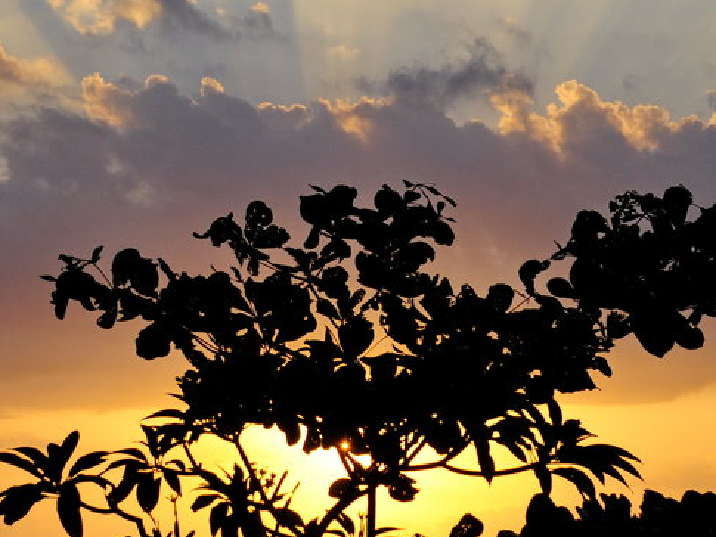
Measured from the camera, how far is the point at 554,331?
28.1 ft

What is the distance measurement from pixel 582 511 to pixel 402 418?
1203 mm

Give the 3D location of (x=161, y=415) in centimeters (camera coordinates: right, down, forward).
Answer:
(-118, 88, 835)

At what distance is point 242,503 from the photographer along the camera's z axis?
309 inches

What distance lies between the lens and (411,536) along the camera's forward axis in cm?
833

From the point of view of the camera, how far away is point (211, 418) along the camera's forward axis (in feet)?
28.4

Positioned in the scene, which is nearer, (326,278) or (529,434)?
(529,434)

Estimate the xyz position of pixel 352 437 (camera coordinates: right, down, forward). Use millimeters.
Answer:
(-35, 1025, 8457)

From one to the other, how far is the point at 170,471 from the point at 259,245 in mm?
1896

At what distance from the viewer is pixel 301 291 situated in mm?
8997

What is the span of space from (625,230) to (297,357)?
209cm

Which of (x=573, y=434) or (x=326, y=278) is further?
(x=326, y=278)

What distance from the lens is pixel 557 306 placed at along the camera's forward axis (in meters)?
8.65

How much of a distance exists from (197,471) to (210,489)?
0.14 meters

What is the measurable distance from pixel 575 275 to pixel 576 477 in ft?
5.07

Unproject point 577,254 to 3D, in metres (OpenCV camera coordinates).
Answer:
(1.30, -0.08, 8.45)

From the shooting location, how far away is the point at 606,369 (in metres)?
8.68

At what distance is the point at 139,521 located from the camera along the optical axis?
348 inches

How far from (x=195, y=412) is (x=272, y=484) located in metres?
0.74

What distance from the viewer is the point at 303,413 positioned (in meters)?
8.37
